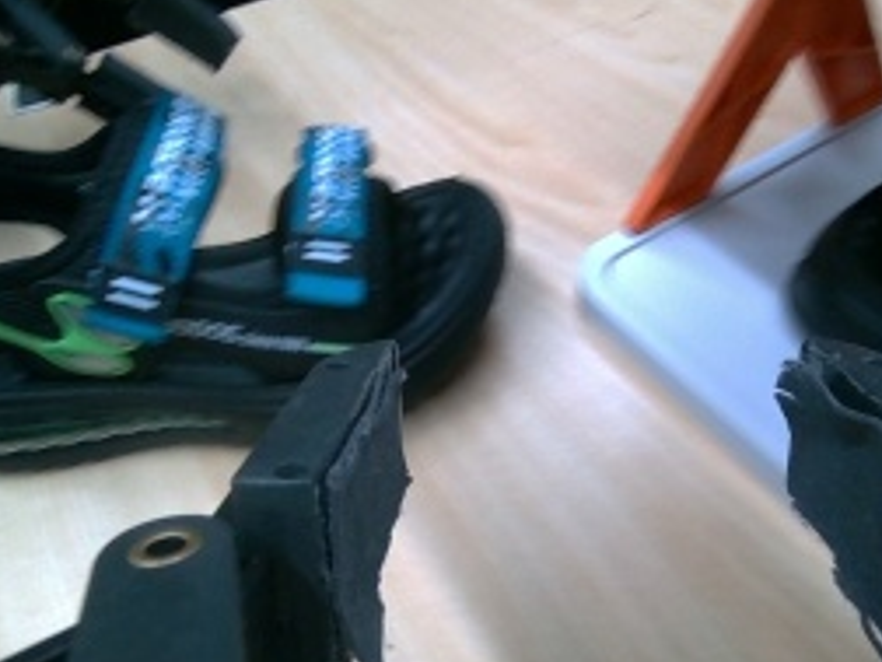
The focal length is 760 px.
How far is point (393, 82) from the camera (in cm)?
37.4
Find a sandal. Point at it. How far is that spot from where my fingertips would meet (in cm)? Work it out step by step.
Where the fingertips would meet: at (594, 383), depth ≈ 11.2 cm
Sandal: at (106, 348), depth ≈ 20.3 cm
Forward = object depth − fingertip depth = 20.3 − 11.2 = 9.1 cm
Right of the fingertips ≈ -12.4 cm
Down from the fingertips ≈ -0.4 cm
Distance = √(forward² + right² + down²) = √(9.1² + (-12.4)² + (-0.4)²) = 15.4 cm
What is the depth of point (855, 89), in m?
0.302
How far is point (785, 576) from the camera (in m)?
0.199
